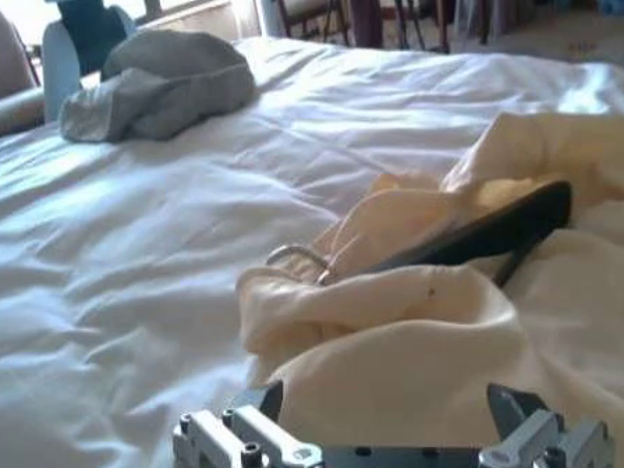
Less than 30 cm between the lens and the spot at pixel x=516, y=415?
yes
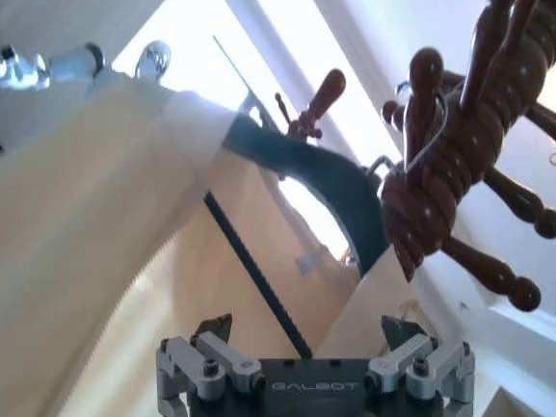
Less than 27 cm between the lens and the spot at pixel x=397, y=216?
no
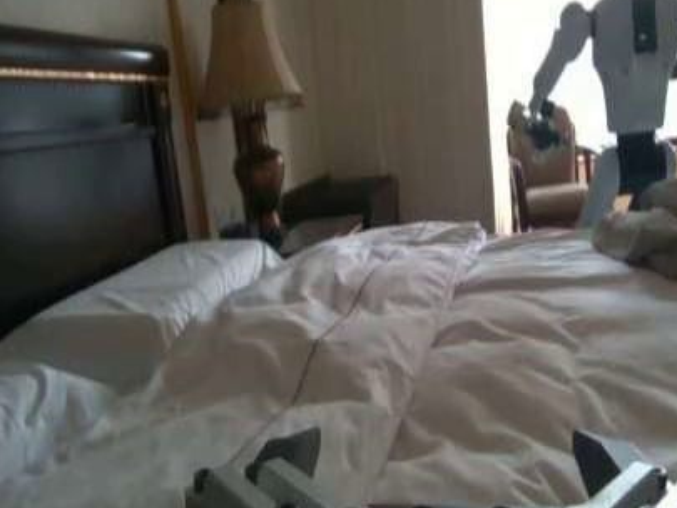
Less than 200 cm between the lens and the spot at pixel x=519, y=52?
no
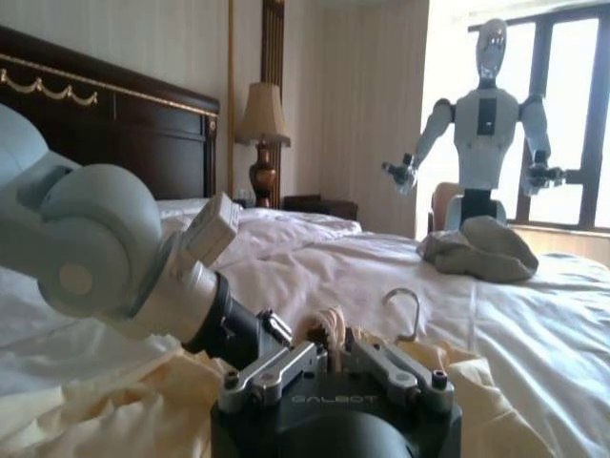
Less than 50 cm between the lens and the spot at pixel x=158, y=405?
yes
